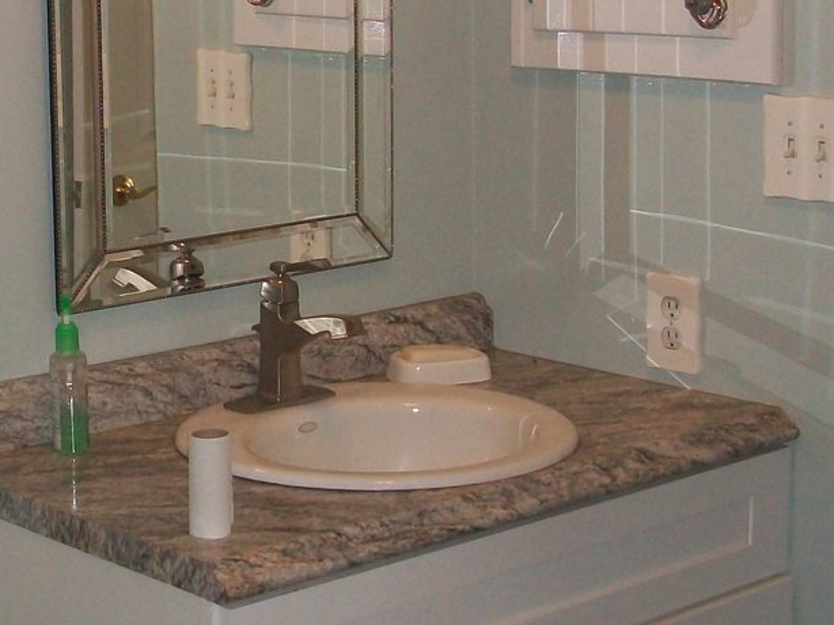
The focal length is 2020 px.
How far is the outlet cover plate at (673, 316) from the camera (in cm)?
259.9
